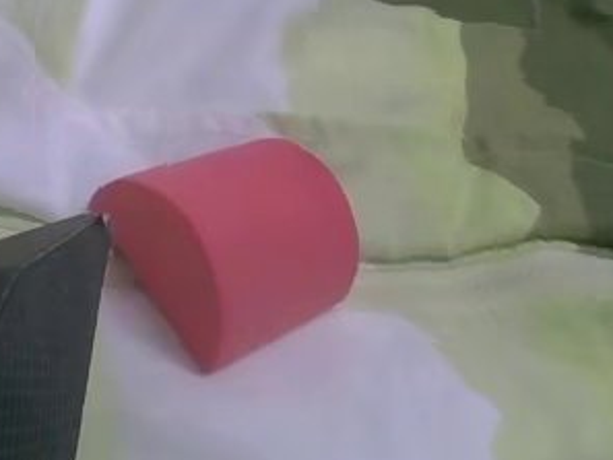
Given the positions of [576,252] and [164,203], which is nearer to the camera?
[164,203]

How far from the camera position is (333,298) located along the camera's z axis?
0.180 metres

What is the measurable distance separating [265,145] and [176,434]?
6.7 cm

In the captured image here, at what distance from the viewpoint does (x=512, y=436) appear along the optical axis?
0.620 ft

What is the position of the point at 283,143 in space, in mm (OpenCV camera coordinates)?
(-5, -20, 183)

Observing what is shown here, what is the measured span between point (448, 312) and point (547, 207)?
0.223 feet

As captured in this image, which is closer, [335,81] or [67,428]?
[67,428]

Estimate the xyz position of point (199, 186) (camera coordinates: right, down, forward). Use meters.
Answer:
(-0.021, -0.009, 0.160)

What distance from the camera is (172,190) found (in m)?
0.157

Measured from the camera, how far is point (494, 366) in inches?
7.97

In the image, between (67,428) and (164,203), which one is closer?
(67,428)

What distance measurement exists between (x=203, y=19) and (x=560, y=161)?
0.130 meters

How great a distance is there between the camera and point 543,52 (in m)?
0.319

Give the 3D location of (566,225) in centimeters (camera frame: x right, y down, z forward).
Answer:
(8.1, -0.2, 25.4)

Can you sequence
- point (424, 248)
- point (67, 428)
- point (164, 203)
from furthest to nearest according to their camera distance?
1. point (424, 248)
2. point (164, 203)
3. point (67, 428)

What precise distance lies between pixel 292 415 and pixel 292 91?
106 millimetres

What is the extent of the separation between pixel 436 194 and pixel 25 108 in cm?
11.6

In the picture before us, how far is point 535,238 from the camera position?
0.246 m

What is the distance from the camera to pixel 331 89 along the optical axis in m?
0.243

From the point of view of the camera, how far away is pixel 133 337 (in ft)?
0.509

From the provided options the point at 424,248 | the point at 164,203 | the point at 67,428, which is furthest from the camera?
the point at 424,248

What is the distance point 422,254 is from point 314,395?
2.58 inches

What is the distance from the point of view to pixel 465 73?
284 mm
